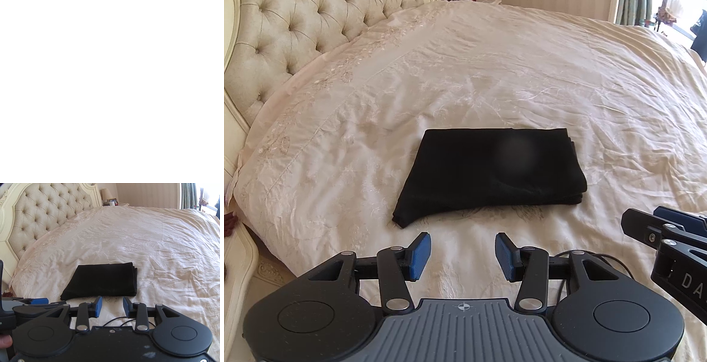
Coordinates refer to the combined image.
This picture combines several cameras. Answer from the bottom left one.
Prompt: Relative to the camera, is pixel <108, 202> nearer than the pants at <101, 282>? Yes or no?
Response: No

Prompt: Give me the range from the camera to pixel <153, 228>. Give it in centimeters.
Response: ~73 centimeters

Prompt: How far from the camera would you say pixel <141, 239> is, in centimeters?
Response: ~62 centimeters

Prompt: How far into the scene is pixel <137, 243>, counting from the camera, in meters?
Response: ~0.60 meters

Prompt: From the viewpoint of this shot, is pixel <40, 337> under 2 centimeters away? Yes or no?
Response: No

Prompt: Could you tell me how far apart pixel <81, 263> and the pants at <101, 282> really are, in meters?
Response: ~0.20 meters

